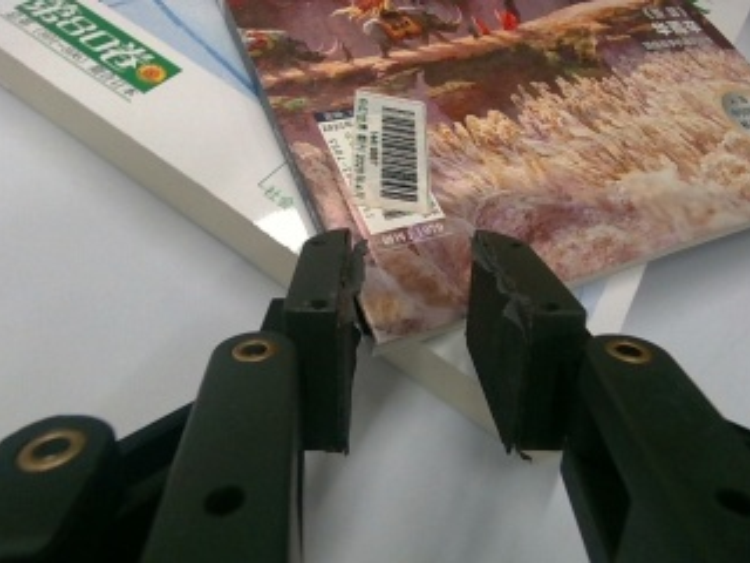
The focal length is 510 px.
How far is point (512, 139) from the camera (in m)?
0.149
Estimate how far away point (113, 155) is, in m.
0.137
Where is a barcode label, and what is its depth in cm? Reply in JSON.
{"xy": [392, 186], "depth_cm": 13.0}
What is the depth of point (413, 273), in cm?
10.9
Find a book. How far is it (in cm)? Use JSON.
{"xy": [619, 146], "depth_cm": 15.7}
